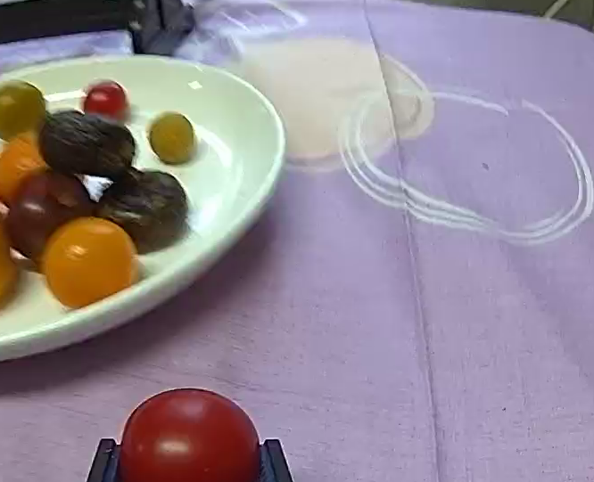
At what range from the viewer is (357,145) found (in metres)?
0.295

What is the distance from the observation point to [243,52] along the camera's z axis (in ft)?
1.283

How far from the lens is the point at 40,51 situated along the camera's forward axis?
0.428 m

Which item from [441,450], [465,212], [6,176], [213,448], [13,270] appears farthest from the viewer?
[465,212]

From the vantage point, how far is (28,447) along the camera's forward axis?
0.160m

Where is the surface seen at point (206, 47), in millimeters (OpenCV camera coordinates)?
(-67, -157, 420)

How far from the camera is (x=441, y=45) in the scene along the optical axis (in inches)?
15.91

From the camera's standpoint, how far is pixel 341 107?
32.5cm

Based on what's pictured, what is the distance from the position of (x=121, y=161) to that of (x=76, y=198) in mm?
24

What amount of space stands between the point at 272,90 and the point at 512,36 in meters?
0.241

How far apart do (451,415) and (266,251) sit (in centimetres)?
10.6

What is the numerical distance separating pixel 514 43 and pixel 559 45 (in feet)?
0.169

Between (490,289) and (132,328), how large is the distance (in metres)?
0.146

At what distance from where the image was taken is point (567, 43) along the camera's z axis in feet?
1.449

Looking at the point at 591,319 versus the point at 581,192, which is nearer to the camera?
the point at 591,319

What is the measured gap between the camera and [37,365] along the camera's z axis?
186 mm

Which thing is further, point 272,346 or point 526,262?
point 526,262

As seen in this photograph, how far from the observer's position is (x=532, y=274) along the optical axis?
0.225m

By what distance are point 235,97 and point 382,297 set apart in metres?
0.144

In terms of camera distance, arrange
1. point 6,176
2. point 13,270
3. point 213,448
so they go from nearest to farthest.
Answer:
point 213,448 < point 13,270 < point 6,176

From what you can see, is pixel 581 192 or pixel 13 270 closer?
pixel 13 270

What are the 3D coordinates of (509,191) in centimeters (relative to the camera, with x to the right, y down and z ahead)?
(11.0, -2.7, 26.8)

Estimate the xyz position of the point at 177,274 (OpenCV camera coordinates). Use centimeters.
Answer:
(-3.9, 1.1, 17.7)
